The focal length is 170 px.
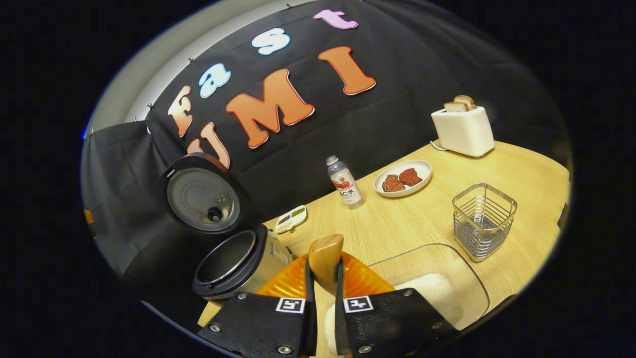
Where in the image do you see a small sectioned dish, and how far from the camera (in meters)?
(291, 218), 0.683 meters

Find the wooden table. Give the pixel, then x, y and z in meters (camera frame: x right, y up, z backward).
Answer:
[403,223], at (0.196, -0.116, -0.328)

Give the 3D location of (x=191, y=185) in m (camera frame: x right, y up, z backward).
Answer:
(-0.297, -0.017, -0.300)

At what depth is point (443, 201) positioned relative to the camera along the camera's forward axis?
303 millimetres

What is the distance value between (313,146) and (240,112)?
0.41m

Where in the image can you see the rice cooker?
(233, 261)

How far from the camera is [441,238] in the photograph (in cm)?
22.1

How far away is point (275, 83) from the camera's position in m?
0.61

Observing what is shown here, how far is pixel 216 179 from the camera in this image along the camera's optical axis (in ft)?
1.03

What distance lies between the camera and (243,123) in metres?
0.69

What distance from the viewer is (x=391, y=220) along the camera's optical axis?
361 millimetres

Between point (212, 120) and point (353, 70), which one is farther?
point (212, 120)

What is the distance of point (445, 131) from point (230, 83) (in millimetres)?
977

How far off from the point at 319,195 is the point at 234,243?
20.85 inches

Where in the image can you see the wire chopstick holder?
(483, 220)

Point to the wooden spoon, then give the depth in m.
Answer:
(326, 256), 0.102 m

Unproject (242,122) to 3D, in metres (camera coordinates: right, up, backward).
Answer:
(-0.370, 0.309, -0.690)

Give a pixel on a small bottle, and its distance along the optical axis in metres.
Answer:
[344, 181], 0.490 metres

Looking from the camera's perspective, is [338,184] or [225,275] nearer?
[225,275]

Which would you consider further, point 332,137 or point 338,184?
point 332,137

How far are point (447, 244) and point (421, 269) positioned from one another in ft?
0.23

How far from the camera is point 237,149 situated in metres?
0.75

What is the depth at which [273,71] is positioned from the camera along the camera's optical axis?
0.59 m
